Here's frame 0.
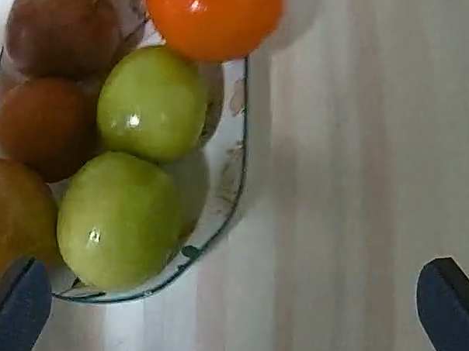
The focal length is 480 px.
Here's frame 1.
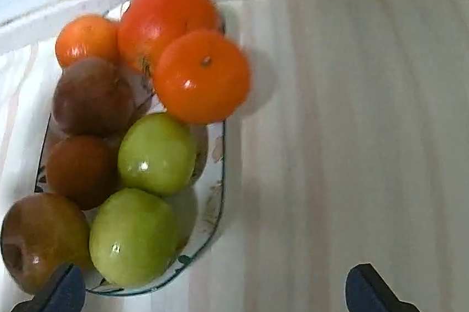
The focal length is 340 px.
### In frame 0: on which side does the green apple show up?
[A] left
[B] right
A

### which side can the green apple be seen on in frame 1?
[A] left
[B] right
A

